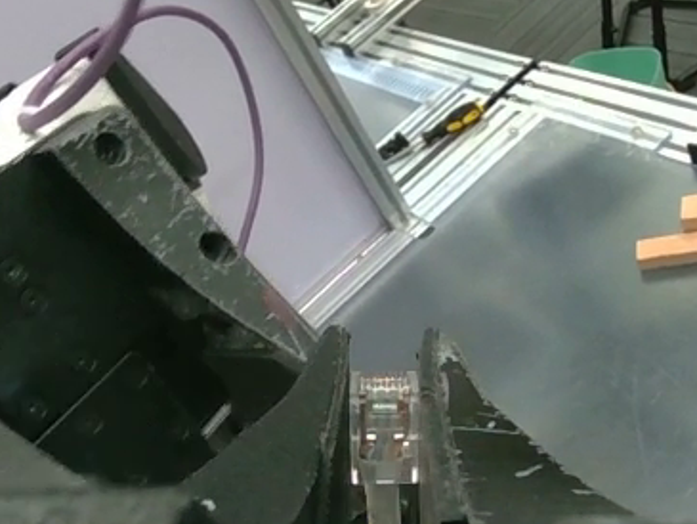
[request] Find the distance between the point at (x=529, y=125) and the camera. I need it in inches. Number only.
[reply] 38.7
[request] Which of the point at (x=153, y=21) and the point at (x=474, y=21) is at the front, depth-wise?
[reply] point at (x=153, y=21)
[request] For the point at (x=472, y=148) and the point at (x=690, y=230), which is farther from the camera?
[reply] point at (x=472, y=148)
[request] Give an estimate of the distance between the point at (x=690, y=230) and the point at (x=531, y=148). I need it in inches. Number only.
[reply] 10.2
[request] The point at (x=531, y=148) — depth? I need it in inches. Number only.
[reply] 37.4
